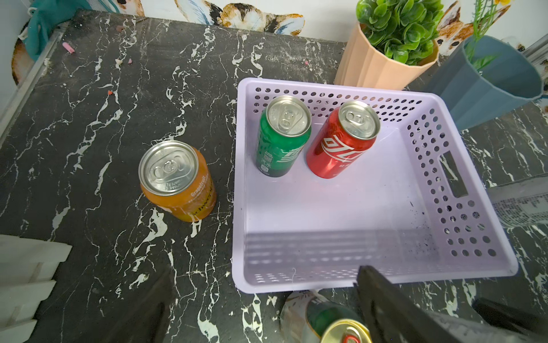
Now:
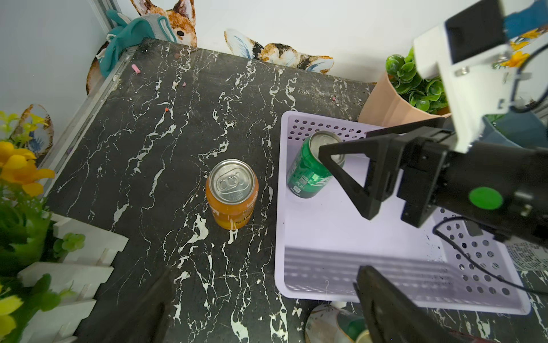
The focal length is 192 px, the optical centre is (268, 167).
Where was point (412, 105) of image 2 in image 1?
[388, 57]
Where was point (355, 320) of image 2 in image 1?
[326, 309]
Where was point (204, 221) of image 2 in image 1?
[162, 216]
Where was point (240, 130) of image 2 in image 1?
[200, 108]
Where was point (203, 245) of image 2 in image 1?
[161, 242]
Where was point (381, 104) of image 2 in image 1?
[355, 61]
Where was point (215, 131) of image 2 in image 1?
[169, 113]
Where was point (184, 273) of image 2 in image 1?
[141, 275]
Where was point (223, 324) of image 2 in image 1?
[189, 325]
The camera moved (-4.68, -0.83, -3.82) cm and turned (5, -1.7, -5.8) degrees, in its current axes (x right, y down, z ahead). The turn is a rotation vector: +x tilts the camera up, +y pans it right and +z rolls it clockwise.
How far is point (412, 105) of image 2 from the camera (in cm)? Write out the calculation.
Match in image 1: (388, 57)
Lens distortion: small, but non-square pixels can throw off triangulation
Depth ≈ 33.4 cm
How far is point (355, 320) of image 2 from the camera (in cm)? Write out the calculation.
Match in image 1: (326, 309)
Lens distortion: small, but non-square pixels can throw off triangulation
Depth ≈ 19.6 cm
